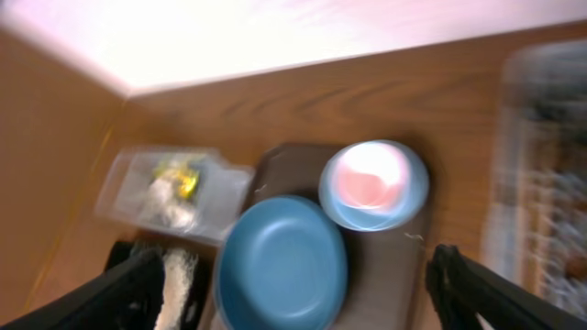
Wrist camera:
What's the z-distance of the point at (x=272, y=104) from the camera?
The point at (x=272, y=104) sits about 0.599m away.
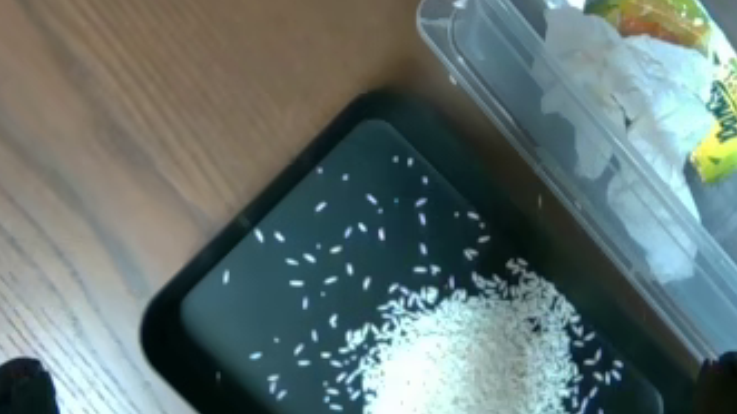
What's the z-distance of the point at (x=190, y=136) from the camera?
The point at (x=190, y=136) sits about 0.396m away.
